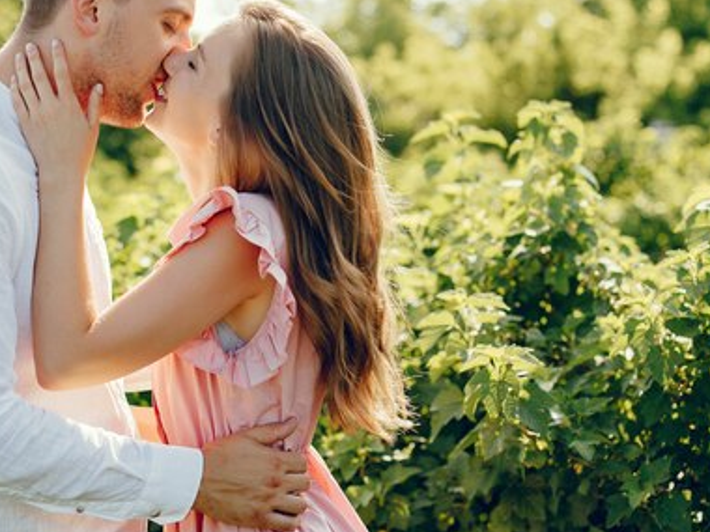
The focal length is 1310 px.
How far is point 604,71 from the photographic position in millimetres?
19793

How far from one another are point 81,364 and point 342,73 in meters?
0.83

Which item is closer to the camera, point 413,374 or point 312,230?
point 312,230

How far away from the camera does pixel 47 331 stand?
2328 millimetres

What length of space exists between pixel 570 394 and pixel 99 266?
1.32 metres

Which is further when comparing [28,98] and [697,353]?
[697,353]

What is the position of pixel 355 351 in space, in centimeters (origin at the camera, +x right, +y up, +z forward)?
(0, -18, 268)

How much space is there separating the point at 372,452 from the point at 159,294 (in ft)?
4.65

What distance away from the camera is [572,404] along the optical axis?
3.32m

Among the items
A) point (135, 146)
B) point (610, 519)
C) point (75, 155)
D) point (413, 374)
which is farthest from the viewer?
point (135, 146)

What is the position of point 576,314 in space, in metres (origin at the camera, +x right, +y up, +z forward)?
(0.64, -0.14, 3.81)

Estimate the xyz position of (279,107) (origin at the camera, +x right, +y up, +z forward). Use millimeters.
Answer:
(-151, 317, 2616)

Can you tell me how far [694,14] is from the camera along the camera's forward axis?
24294 mm

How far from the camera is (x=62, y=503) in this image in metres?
2.24

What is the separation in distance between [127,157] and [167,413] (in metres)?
16.4

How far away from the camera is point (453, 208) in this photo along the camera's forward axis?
4496 mm

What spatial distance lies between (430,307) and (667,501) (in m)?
1.08

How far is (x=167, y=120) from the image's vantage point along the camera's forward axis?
2.76 m

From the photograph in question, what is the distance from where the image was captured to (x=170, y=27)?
8.91 feet

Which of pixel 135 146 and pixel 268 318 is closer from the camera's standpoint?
pixel 268 318

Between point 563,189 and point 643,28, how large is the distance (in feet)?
60.9

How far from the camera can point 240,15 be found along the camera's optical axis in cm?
274

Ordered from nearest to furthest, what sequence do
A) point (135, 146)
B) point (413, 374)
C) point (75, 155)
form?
1. point (75, 155)
2. point (413, 374)
3. point (135, 146)
